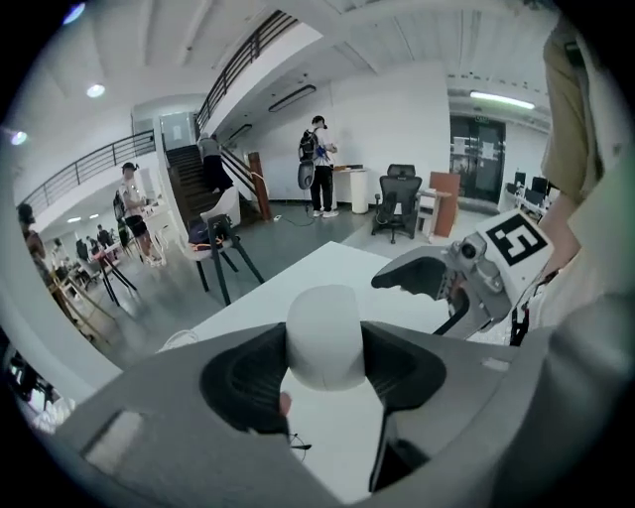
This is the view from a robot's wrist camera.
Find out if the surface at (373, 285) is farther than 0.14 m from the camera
Yes

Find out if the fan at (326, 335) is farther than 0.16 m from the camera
No

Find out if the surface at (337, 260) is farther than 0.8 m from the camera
No

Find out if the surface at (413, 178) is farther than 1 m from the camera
Yes

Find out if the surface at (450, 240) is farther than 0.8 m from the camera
Yes

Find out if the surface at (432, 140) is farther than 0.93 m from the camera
Yes

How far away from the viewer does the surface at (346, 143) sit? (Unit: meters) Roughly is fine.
Approximately 2.4 m.

